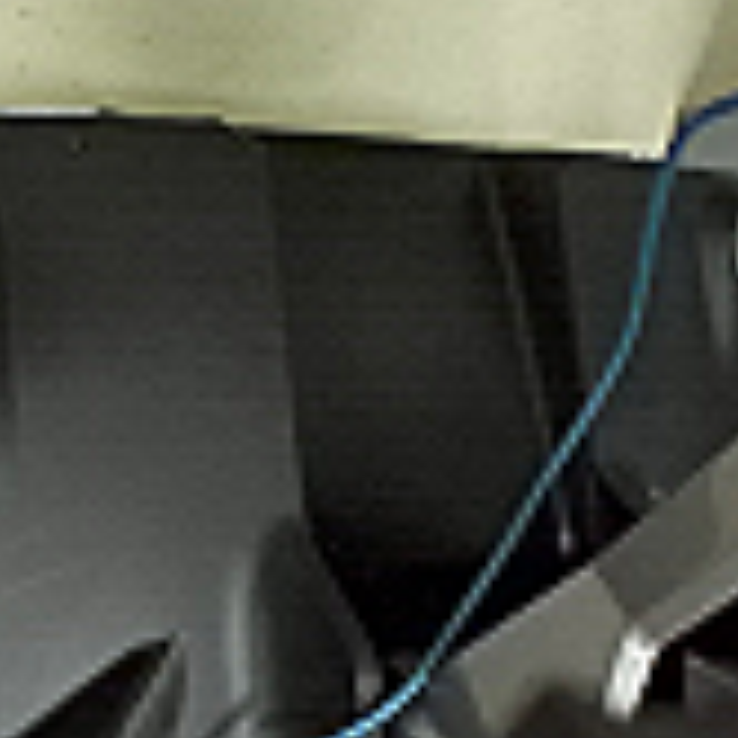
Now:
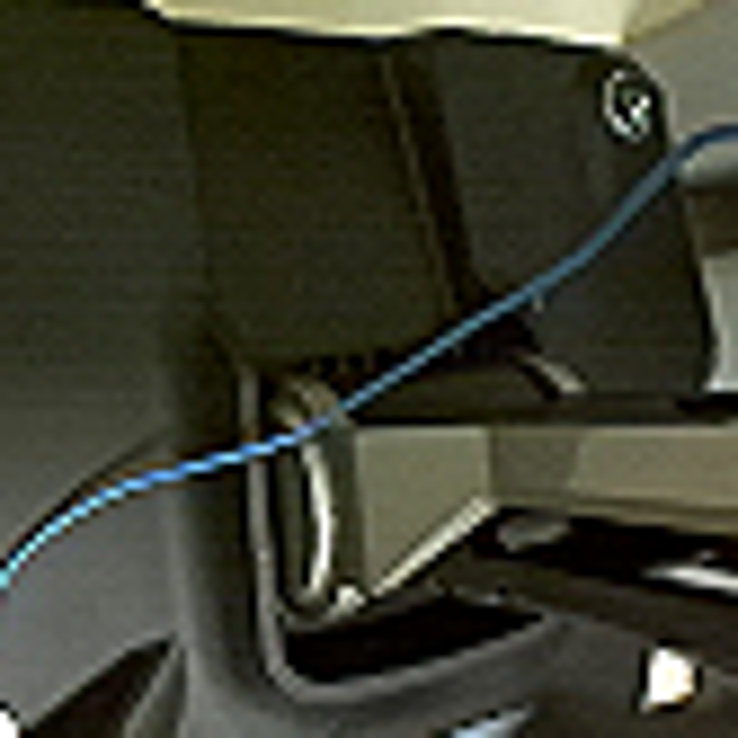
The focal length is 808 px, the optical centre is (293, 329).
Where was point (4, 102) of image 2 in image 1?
[55, 276]
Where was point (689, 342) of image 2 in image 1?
out of view
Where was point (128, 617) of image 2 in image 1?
out of view
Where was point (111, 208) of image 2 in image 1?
[188, 418]
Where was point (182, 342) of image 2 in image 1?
[274, 598]
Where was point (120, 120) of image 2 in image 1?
[202, 294]
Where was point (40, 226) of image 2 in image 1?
[97, 449]
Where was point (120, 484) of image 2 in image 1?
out of view
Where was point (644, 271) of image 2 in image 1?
out of view
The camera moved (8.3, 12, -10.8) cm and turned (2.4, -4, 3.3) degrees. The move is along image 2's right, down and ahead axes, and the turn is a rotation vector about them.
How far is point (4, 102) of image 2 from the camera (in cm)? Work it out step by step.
Same point in image 1: (55, 276)
Lens distortion: small
With the camera's turn undone = (55, 276) rotated by (-2.4, 4, -3.3) degrees = (114, 322)
Shift in y = 322 - 102 = 220 px
Pixels from centre = 322 - 329 = -7 px
Depth = (focal length * move down - pixels from centre * move ahead) / shift = (808 * 12 - (-7) * (-10.8)) / 220 = (9696 - 75.6) / 220 = 9620.4 / 220 = 43.7 cm
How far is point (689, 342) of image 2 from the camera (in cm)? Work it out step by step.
Same point in image 1: out of view, so can't triangulate
Depth by eye: about 63.5 cm
